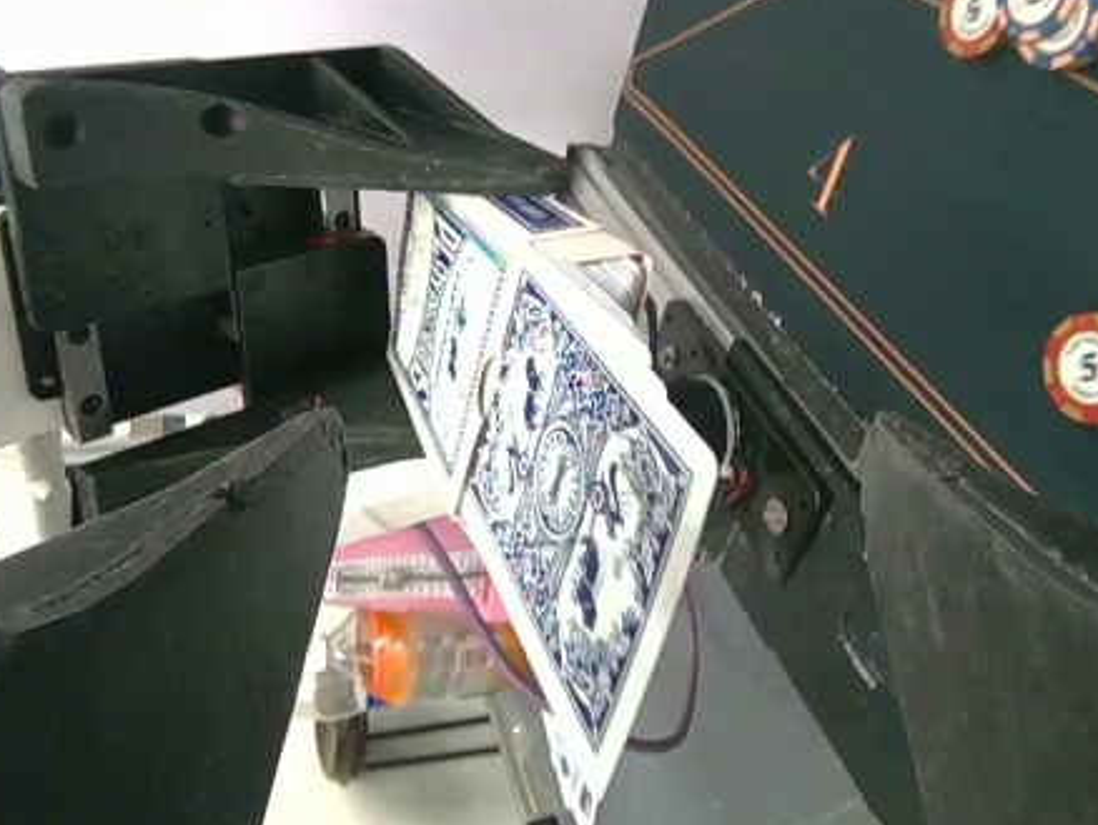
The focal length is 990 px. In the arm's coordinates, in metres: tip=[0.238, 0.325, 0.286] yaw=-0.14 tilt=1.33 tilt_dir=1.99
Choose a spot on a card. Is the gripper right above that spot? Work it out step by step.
Card: at (592, 477)
Spot straight below the gripper: (646, 430)
Error right in the picture ≈ -0.018 m
Error up in the picture ≈ -0.008 m
Picture right, in the arm's axes = (cos(yaw), sin(yaw)) = (cos(-0.14), sin(-0.14)) = (0.990, -0.140)
Picture up, in the arm's axes = (-sin(yaw), cos(yaw)) = (0.140, 0.990)
Move = error right · picture right + error up · picture up = -0.018 · (0.990, -0.140) + (-0.008) · (0.140, 0.990) = (-0.019, -0.005) m
New position = tip + move = (0.238, 0.325) + (-0.019, -0.005) = (0.219, 0.320) m
Distance to move = √((-0.019)² + (-0.005)²) = 0.01965 m
Lined up (within 0.02 m)? 0.01965 < 0.02, so yes
